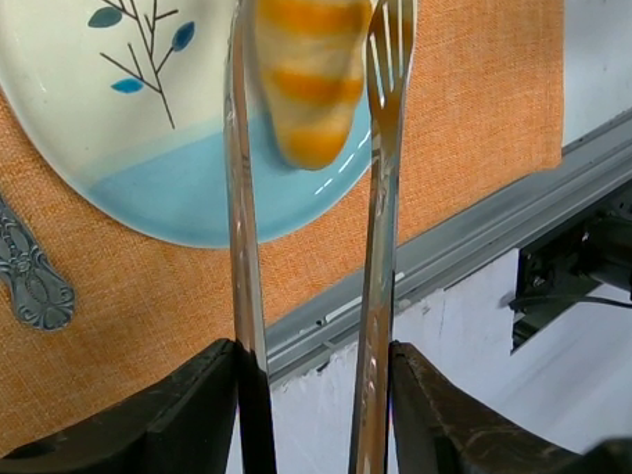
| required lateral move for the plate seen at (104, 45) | left |
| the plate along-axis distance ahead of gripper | 0.130 m |
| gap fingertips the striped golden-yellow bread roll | 0.153 m |
